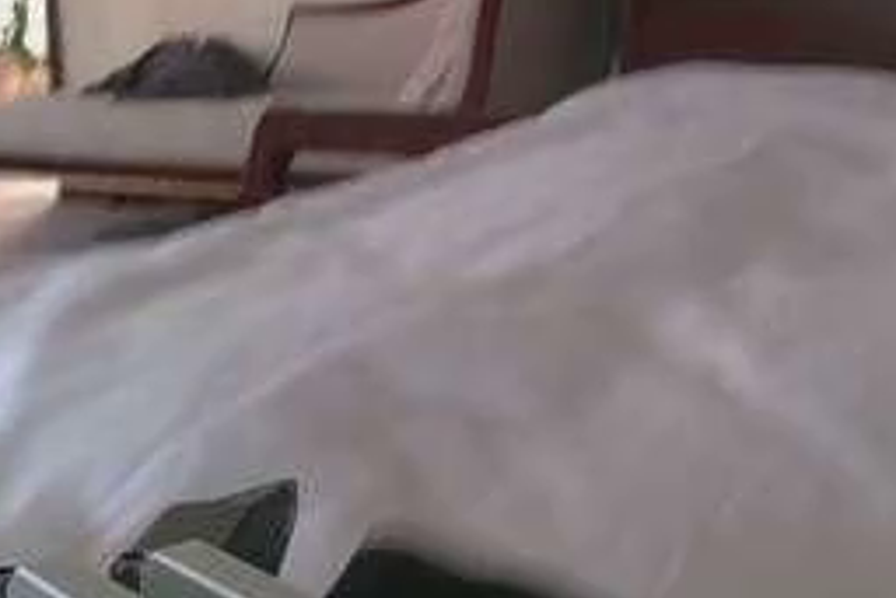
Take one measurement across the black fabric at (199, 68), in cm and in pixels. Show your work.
True span ≈ 40.7 cm
Opposite edges: (120, 68), (264, 68)
Apparent span = 264 − 120 = 144 px
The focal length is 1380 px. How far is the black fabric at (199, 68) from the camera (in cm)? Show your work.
Depth = focal length × true span ÷ apparent span = 1380 × 40.7 ÷ 144 = 390.0 cm
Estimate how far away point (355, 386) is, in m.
0.502
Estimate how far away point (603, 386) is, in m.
0.513
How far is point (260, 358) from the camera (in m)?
0.530
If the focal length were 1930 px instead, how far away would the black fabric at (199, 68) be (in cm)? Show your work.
Depth = focal length × true span ÷ apparent span = 1930 × 40.7 ÷ 144 = 545.5 cm
